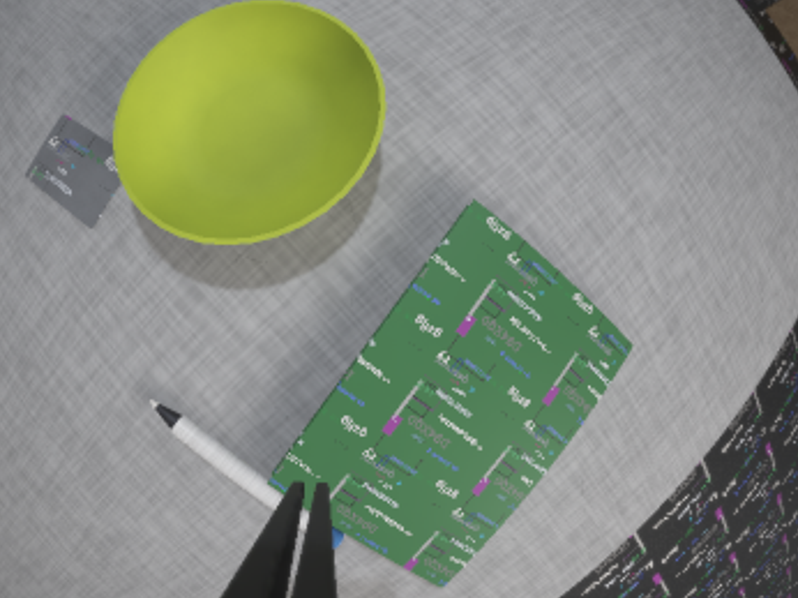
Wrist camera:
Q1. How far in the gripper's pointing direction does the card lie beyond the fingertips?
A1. about 103 millimetres

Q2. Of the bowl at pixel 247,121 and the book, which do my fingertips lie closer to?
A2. the book

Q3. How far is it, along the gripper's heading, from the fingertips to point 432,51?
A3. about 102 millimetres

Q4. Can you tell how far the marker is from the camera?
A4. about 243 millimetres

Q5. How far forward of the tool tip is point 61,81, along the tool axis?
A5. about 103 millimetres

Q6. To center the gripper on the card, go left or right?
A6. left

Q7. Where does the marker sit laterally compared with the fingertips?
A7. left by 57 millimetres

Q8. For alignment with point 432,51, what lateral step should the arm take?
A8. right by 68 millimetres

